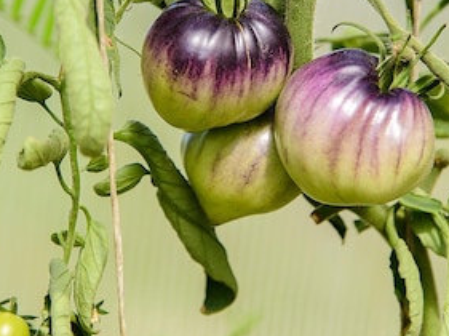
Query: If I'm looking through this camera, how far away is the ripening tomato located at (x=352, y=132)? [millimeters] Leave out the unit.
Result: 734
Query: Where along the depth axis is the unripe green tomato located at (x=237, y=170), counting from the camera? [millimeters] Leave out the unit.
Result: 787
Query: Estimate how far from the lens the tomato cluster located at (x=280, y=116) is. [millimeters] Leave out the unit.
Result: 760
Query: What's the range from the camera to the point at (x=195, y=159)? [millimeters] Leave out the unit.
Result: 804
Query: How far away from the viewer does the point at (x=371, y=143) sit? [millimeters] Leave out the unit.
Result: 736
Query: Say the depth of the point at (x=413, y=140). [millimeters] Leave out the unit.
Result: 744
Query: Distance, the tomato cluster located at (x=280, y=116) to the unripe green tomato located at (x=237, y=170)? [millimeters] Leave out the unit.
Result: 44
